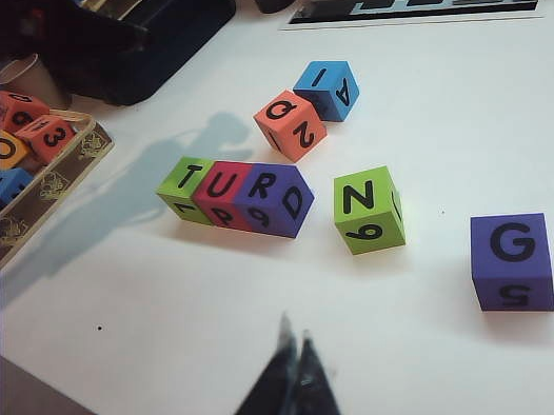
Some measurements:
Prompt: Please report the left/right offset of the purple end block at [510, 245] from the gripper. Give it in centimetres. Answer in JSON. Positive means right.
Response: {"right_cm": 12.1}

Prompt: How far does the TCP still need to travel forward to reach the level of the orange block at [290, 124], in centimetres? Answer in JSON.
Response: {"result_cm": 39.4}

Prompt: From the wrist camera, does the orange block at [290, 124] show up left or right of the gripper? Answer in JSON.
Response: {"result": "left"}

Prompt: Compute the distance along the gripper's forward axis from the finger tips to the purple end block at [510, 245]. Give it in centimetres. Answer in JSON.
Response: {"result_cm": 19.1}

